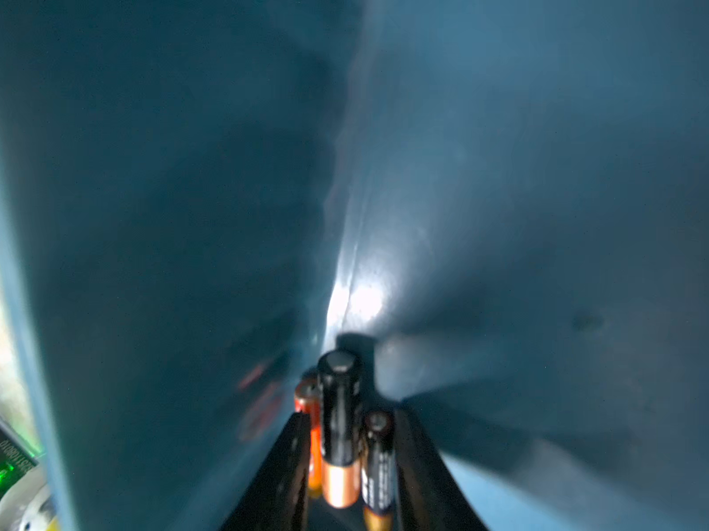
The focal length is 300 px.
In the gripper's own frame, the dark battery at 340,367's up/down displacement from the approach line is two centimetres up.
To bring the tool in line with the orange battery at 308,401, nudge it left.
